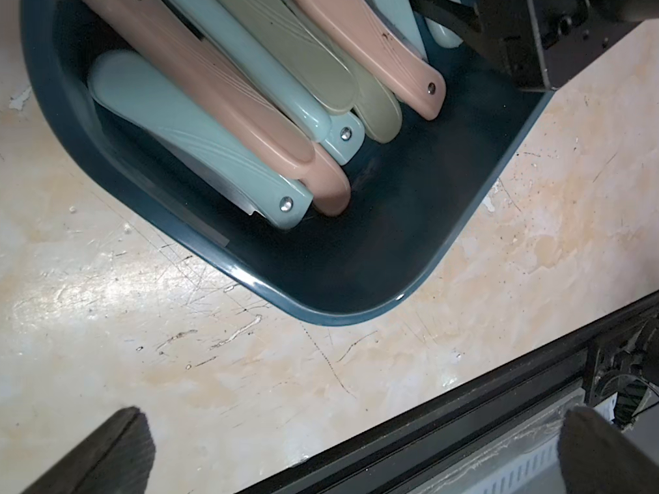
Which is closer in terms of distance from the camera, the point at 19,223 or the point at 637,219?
the point at 19,223

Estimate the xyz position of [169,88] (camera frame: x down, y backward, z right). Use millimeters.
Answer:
(-50, -145, -53)

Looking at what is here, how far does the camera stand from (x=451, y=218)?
180 millimetres

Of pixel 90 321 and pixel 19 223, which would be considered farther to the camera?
pixel 90 321

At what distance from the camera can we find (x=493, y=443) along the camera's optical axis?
37.1 cm

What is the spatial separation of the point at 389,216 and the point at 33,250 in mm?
143

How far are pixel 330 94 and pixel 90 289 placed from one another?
0.403ft

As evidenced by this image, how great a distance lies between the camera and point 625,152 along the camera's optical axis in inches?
14.00

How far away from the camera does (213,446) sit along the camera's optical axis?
0.24 meters

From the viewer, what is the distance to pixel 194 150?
0.505 feet

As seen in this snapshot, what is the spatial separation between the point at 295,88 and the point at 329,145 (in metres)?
0.03

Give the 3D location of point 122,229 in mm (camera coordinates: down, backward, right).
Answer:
(-8, -182, -84)

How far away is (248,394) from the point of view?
240mm

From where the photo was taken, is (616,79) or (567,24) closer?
(567,24)

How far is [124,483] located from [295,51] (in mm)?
139

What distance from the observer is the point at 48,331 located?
182 mm

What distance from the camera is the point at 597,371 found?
41.9 cm

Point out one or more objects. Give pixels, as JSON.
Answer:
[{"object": "storage box", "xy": [327, 280]}]
